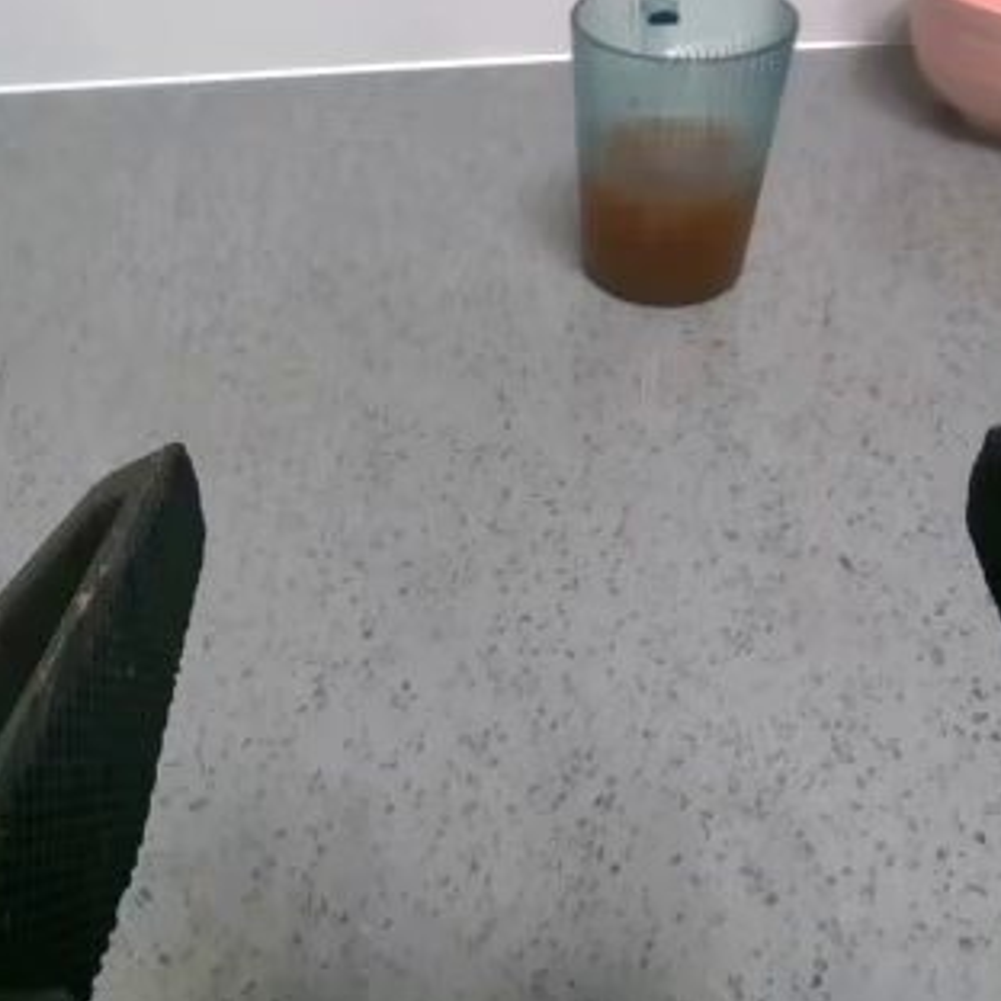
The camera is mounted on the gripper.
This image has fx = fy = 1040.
Query: I need the width of the liquid. Answer in a sentence.
Result: It measures about 68 mm.
